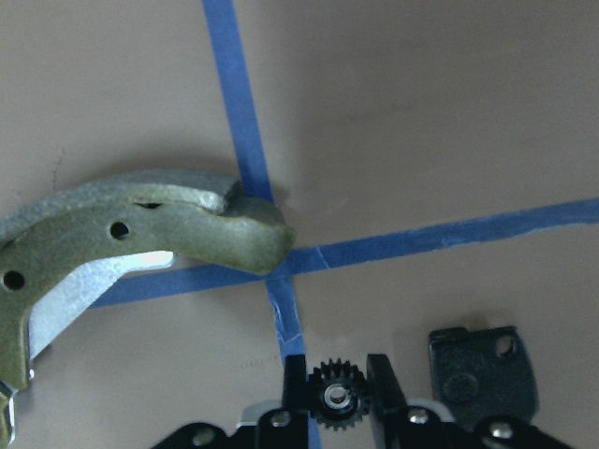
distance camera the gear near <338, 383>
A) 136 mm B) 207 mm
A

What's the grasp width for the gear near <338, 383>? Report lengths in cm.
1.7 cm

